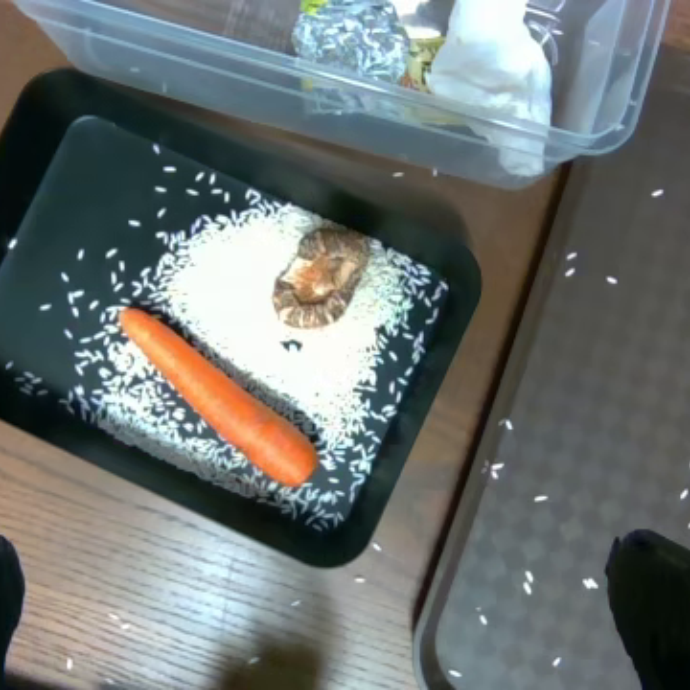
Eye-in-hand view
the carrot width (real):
2.5 cm.
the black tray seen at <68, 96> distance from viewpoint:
36.2 cm.
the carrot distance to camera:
33.7 cm.
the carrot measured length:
13.7 cm.
